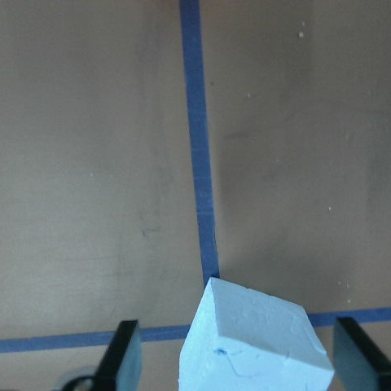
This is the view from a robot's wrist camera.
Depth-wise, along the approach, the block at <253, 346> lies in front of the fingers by 12 mm.
